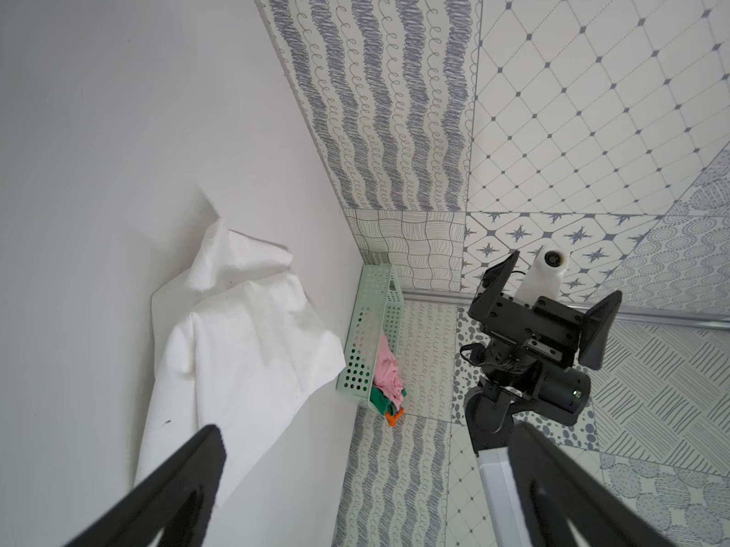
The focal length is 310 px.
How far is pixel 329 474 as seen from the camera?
2.227 feet

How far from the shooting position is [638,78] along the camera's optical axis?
14.62 inches

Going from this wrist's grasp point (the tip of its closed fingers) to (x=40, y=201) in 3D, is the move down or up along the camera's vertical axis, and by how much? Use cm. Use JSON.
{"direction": "up", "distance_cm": 9.0}

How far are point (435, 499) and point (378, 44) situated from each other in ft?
2.89

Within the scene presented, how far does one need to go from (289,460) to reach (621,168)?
0.69 metres

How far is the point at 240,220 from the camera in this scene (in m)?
0.36

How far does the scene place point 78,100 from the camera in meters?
0.20

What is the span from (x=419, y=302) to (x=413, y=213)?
0.39 meters

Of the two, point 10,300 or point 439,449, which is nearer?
point 10,300

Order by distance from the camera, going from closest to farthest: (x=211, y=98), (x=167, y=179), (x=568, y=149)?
(x=167, y=179) → (x=211, y=98) → (x=568, y=149)

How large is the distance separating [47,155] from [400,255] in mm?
705

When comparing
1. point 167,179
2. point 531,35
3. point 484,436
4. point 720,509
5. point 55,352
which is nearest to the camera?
point 55,352

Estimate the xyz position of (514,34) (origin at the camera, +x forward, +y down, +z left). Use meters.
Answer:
(0.361, -0.269, -0.180)

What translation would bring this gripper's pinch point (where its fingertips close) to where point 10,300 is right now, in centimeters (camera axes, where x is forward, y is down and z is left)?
(8.4, -3.4, 20.7)

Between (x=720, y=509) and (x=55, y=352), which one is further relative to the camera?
(x=720, y=509)

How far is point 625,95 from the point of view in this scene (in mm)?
391

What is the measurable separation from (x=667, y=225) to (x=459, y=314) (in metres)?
0.52

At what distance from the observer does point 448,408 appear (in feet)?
2.74

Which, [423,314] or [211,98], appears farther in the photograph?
[423,314]

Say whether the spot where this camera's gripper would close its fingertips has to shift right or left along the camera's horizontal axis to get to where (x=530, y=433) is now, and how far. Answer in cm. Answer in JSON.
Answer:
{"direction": "right", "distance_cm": 4.6}

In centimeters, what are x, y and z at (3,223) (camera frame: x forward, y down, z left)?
(17.5, -2.7, 20.5)

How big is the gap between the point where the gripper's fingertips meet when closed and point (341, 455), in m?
0.74

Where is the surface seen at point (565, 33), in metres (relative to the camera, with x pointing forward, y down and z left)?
(0.349, -0.263, -0.234)

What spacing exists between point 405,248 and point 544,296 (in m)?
0.41

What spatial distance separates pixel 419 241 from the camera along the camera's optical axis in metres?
0.76

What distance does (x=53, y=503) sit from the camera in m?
0.21

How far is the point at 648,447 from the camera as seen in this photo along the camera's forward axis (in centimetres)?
72.2
